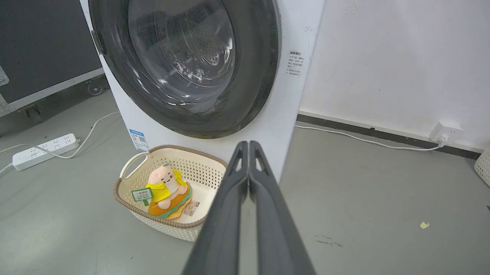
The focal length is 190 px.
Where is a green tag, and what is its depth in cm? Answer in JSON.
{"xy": [142, 194], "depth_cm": 51.8}
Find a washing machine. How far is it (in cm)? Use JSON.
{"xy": [206, 58], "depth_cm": 49.2}
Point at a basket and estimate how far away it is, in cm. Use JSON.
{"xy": [201, 167], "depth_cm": 65.4}
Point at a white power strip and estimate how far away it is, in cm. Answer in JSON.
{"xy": [33, 156], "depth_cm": 75.9}
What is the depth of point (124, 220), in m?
0.590
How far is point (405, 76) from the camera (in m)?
0.777
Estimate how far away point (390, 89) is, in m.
0.828
